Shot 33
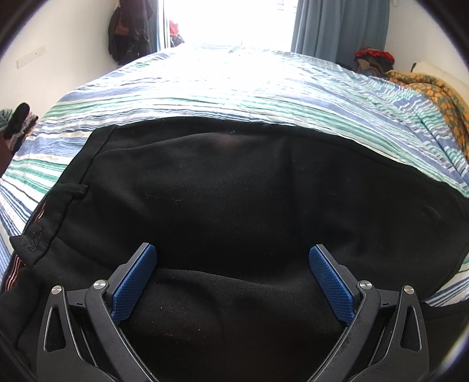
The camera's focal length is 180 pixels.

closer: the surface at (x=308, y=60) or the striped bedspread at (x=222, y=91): The striped bedspread at (x=222, y=91)
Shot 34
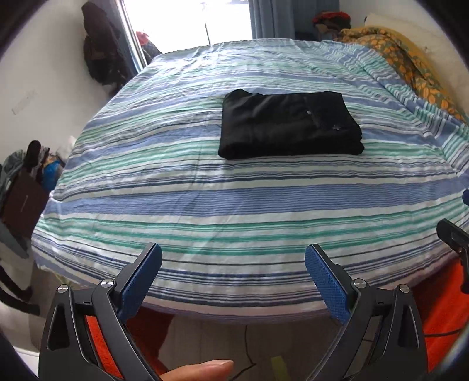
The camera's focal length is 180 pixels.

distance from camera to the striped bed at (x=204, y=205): 313mm
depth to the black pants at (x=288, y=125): 375mm
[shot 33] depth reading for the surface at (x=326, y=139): 170mm
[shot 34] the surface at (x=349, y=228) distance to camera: 258mm
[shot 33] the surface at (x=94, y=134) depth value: 163mm
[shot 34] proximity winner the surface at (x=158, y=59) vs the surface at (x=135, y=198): The surface at (x=135, y=198)
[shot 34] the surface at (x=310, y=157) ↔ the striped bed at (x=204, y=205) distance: 240mm
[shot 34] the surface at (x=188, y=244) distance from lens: 277mm
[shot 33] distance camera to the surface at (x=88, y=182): 121mm
